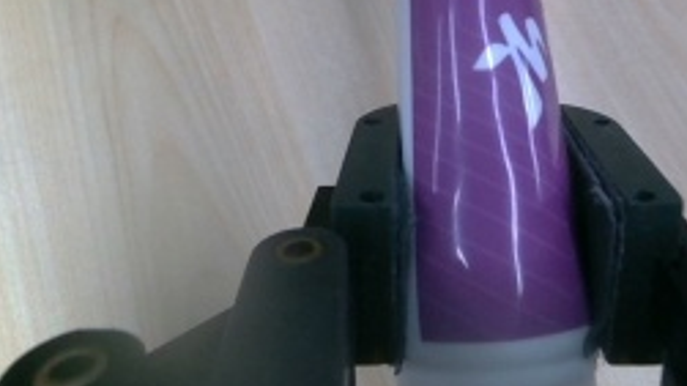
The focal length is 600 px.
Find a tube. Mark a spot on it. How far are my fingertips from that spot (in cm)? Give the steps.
Where the fingertips would meet: pixel (475, 152), depth: about 11.2 cm
Tube: pixel (496, 381), depth: about 7.6 cm
Forward = object depth - fingertip depth = 7.6 - 11.2 = -3.6 cm
Right of the fingertips: about 0.0 cm
Down from the fingertips: about 2.7 cm
Distance = sqrt(forward^2 + right^2 + down^2) = sqrt((-3.6)^2 + 0.0^2 + 2.7^2) = 4.5 cm
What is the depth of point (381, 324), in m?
0.076
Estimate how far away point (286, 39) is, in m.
0.183
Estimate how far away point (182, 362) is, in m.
0.062
